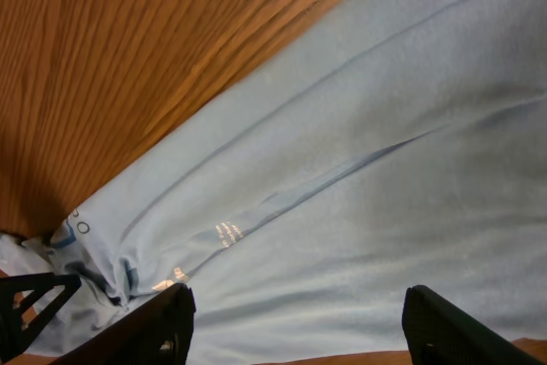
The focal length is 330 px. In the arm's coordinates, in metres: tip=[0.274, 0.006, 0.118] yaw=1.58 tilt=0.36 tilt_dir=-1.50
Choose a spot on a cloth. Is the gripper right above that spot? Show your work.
Cloth: at (403, 162)
Where the gripper would land: (372, 154)
Error right in the image ≈ 0.019 m
Error up in the image ≈ -0.002 m
Image right, in the arm's axes = (cos(yaw), sin(yaw)) = (cos(1.58), sin(1.58)) = (-0.009, 1.000)
Image up, in the arm's axes = (-sin(yaw), cos(yaw)) = (-1.000, -0.009)
Move = error right · image right + error up · image up = 0.019 · (-0.009, 1.000) + (-0.002) · (-1.000, -0.009) = (0.002, 0.019) m
Goal = tip + move = (0.274, 0.006) + (0.002, 0.019) = (0.276, 0.025) m
Distance to move = √(0.002² + 0.019²) = 0.019 m
Lined up (within 0.02 m)? 0.019 < 0.02, so yes
